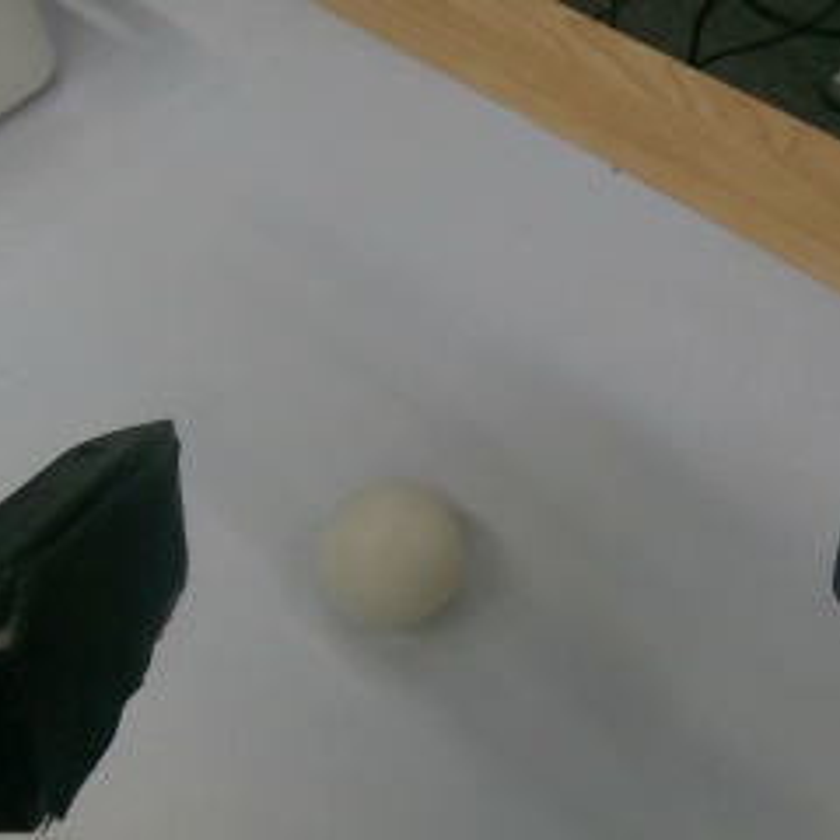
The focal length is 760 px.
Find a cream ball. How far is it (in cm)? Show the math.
Location: (390, 554)
Opposite edges: (320, 554), (470, 554)
Size in pixels = 470 - 320 = 150 px
Physical size ~ 4.1 cm
Distance from the camera = focal length * physical size / size in pixels = 760 * 4.1 / 150 = 20.8 cm
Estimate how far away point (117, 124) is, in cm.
31.9
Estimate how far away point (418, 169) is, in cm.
30.9
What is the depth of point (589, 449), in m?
0.254
